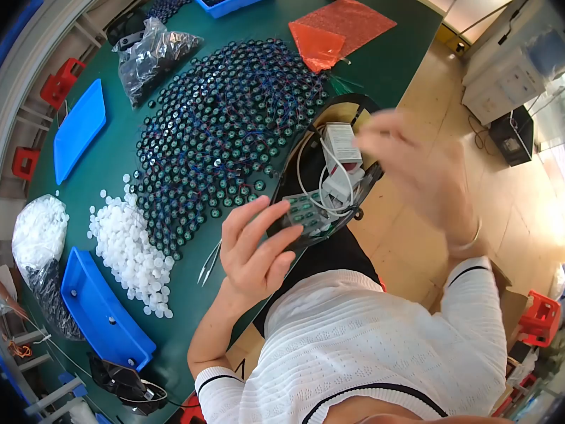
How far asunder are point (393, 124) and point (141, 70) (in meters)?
0.609

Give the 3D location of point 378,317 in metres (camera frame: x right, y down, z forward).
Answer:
(0.129, 0.144, 0.247)

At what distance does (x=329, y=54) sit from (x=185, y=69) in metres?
0.362

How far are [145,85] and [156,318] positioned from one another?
1.919ft

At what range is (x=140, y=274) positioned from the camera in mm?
384

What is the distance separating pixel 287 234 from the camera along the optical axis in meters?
0.218

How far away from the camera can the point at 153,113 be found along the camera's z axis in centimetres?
43.0

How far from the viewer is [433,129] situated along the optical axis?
106.7cm

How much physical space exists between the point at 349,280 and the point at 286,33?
63.5 cm

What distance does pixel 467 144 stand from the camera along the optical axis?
3.464ft

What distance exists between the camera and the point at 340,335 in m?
0.250

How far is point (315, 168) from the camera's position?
34.1cm

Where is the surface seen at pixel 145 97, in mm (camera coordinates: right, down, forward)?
(-367, -299, 429)

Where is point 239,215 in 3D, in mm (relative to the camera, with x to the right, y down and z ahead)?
(-43, 3, 215)

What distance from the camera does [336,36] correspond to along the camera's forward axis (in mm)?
406

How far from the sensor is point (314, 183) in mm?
336
